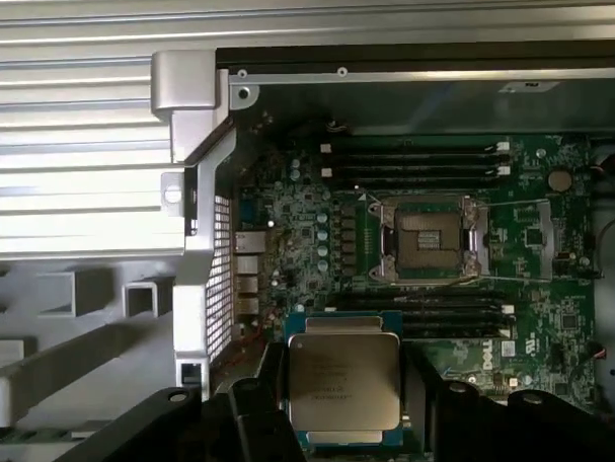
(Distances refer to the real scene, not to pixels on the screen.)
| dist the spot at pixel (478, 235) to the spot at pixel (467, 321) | 74 millimetres |
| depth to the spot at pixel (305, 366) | 138 millimetres |
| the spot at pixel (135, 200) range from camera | 373 millimetres |
